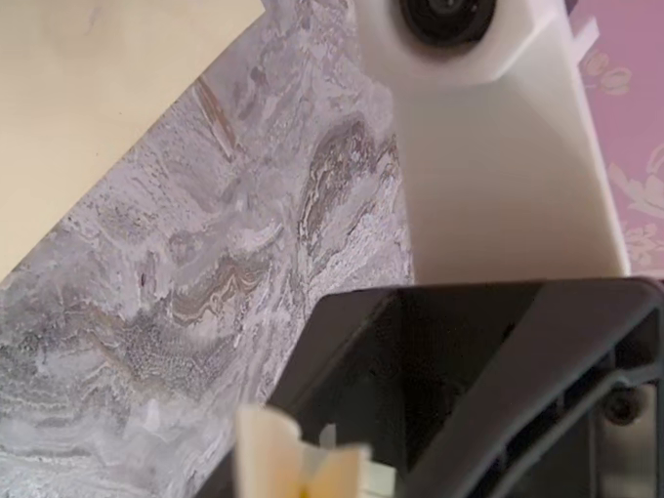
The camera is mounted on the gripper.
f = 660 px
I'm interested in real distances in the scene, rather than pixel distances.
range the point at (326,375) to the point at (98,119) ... 18 centimetres
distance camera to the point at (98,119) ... 26 centimetres
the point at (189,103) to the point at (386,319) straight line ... 20 centimetres
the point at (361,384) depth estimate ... 14 centimetres
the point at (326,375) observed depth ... 12 centimetres
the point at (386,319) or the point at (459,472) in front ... the point at (459,472)
